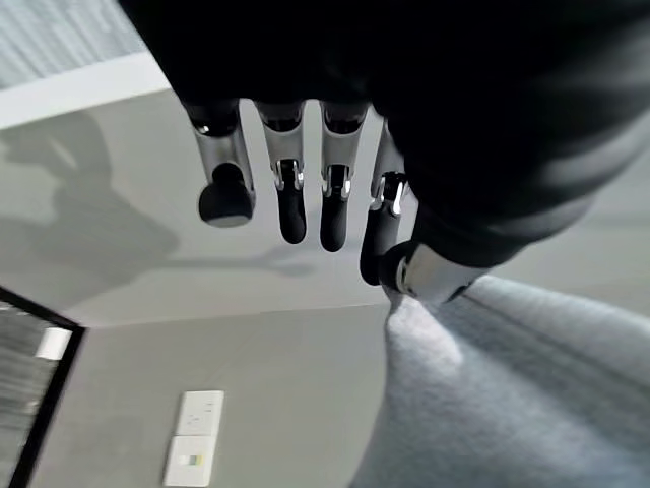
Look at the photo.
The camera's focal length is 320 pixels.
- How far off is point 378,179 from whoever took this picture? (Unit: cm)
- ~13.7cm.
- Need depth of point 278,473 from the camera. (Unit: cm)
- ~51.5cm.
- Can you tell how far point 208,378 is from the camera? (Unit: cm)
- ~61.4cm.
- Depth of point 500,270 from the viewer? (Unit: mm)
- ~518mm.
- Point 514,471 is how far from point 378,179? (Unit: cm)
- ~10.8cm.
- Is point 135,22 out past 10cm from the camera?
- No.
